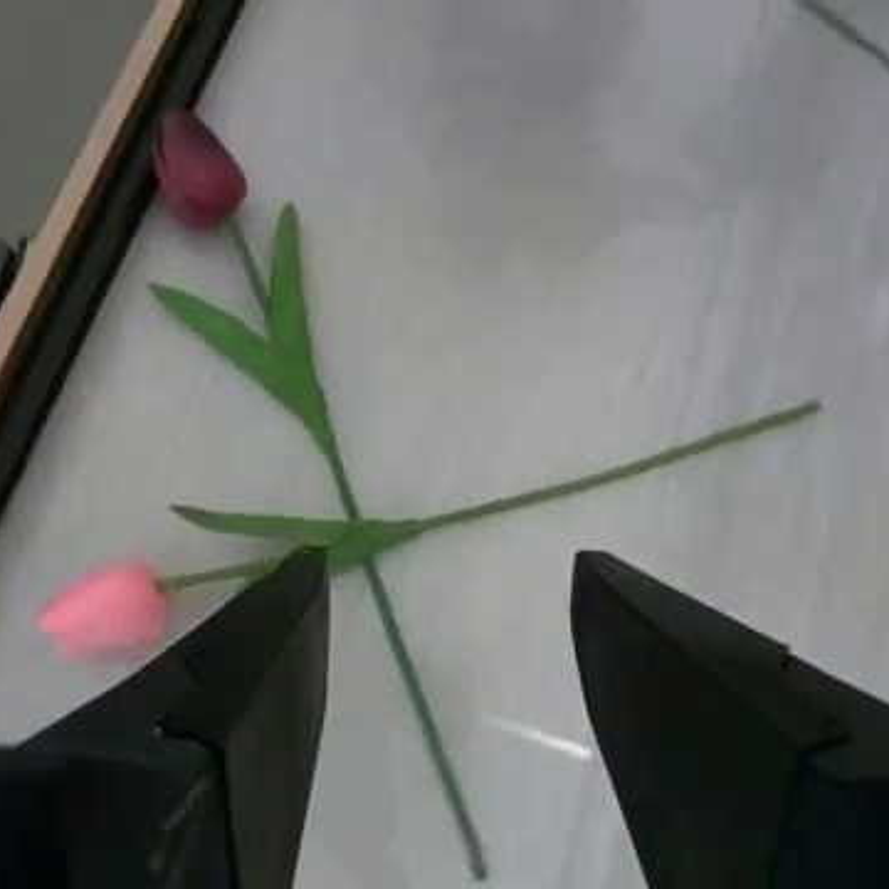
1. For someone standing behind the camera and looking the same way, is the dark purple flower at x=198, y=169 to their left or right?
left
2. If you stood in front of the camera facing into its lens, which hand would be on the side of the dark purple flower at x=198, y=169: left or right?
right
